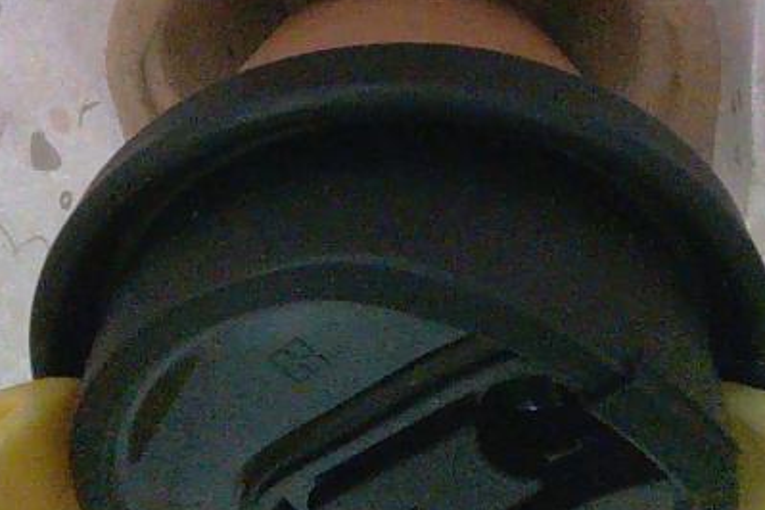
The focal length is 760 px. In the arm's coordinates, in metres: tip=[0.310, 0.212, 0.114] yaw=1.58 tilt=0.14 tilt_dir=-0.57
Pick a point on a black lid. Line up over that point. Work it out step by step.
Black lid: at (403, 321)
Where the gripper would land: (390, 417)
Offset right in the image ~ 0.002 m
Offset up in the image ~ 0.029 m
Image right, in the arm's axes = (cos(yaw), sin(yaw)) = (cos(1.58), sin(1.58)) = (-0.009, 1.000)
Image up, in the arm's axes = (-sin(yaw), cos(yaw)) = (-1.000, -0.009)
Move = offset right * image right + offset up * image up = 0.002 * (-0.009, 1.000) + 0.029 * (-1.000, -0.009) = (-0.029, 0.002) m
Target = tip + move = (0.310, 0.212) + (-0.029, 0.002) = (0.281, 0.214) m
Length of the move = sqrt((-0.029)**2 + 0.002**2) = 0.029 m
Lined up before moving (within 0.02 m)? 0.029 >= 0.02, so no
